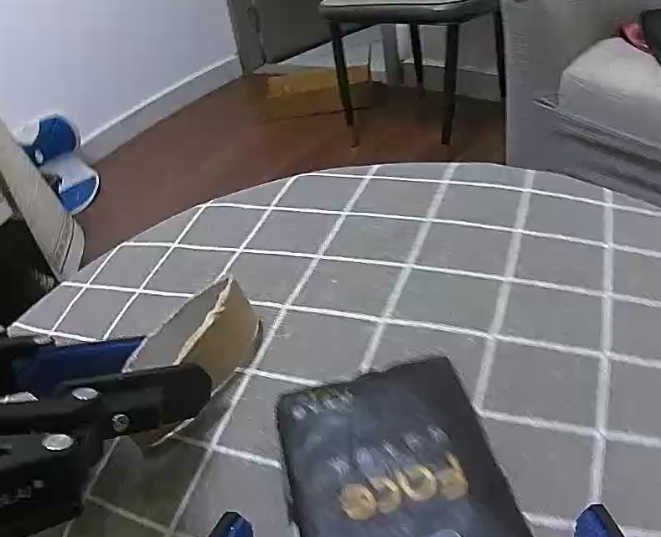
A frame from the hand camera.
pixel (319, 498) depth from viewpoint: 12 cm
depth separation pixel (258, 377) to pixel (78, 129): 166 cm
pixel (575, 120) depth value: 82 cm
range to pixel (149, 55): 196 cm
distance between pixel (78, 129) and pixel (319, 498): 210 cm
pixel (62, 364) depth value: 16 cm
